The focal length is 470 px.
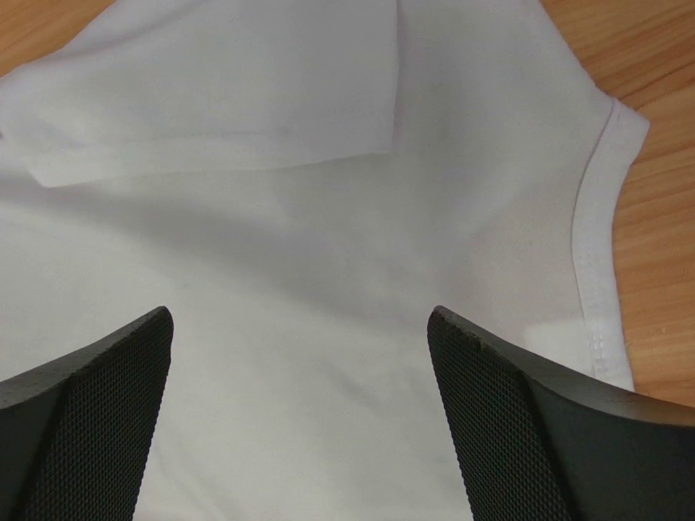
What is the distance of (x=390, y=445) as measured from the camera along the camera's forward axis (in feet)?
0.784

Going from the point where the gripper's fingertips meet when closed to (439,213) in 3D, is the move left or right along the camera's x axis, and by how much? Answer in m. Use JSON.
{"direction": "right", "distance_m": 0.052}

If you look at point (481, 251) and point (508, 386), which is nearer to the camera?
point (508, 386)

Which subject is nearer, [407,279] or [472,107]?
[472,107]

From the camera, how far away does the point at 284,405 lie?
24.0 centimetres

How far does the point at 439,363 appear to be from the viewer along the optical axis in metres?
0.143

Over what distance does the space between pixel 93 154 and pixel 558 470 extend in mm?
216

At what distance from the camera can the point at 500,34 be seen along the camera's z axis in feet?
0.564

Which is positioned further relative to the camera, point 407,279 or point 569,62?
point 407,279

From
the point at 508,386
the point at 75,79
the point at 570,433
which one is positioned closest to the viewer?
the point at 570,433

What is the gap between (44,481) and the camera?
0.073 metres

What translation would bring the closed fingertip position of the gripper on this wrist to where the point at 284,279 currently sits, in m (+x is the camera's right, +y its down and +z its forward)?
(-0.015, -0.008, 0.067)

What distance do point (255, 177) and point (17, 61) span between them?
122 millimetres

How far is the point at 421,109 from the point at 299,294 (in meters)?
0.096

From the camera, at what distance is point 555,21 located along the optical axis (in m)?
0.169

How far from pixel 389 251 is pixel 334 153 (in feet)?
0.158

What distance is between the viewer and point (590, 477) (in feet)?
0.229

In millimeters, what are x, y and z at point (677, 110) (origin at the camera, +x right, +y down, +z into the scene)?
(115, -53, 174)

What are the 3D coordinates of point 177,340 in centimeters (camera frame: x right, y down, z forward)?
(-8.9, 4.2, 23.5)

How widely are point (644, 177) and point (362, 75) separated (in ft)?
0.368

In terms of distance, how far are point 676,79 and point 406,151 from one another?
0.308ft

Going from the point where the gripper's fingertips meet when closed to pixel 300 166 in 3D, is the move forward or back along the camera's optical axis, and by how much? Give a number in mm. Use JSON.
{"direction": "forward", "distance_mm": 48}

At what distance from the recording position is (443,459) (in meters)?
0.237

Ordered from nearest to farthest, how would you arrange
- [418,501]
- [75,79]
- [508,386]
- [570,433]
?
[570,433] → [508,386] → [75,79] → [418,501]

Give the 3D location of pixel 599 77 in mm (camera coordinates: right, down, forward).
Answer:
(89, -65, 173)

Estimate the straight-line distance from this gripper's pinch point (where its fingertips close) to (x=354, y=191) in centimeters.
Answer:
6.9

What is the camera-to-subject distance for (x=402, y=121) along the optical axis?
18.6 cm
